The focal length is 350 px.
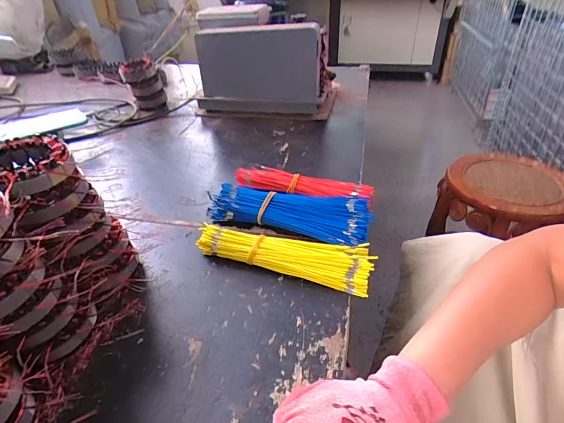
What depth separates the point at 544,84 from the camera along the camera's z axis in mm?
1103

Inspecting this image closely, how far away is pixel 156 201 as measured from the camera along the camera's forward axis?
2.035ft

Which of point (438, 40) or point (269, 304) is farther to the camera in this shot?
point (438, 40)

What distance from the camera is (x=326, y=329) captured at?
397 millimetres

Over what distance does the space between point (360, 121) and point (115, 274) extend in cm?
59.0

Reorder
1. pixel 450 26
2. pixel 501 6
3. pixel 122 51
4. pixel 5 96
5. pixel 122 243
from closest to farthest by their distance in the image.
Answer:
pixel 122 243 < pixel 5 96 < pixel 501 6 < pixel 122 51 < pixel 450 26

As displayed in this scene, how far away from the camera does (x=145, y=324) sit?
423 mm

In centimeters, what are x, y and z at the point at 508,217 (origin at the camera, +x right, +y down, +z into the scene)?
(55.1, 1.4, 85.1)

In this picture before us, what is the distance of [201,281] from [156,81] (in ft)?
2.269

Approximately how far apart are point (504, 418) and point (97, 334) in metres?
0.469

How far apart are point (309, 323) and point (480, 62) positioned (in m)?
2.067

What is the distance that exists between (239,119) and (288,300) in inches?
22.97

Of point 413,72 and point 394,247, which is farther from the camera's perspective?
point 413,72

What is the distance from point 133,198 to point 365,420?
54.0cm

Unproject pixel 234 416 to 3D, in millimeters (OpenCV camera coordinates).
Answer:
(-45, 191, 331)

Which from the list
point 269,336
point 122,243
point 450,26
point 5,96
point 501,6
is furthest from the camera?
point 450,26

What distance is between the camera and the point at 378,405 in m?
0.248

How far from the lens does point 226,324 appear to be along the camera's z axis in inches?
16.37

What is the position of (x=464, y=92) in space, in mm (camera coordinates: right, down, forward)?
(1004, -650, 1927)

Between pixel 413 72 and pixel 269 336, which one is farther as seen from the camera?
pixel 413 72

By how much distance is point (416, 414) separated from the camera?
0.254m

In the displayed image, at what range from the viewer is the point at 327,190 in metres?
0.602

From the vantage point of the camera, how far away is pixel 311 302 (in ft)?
1.401
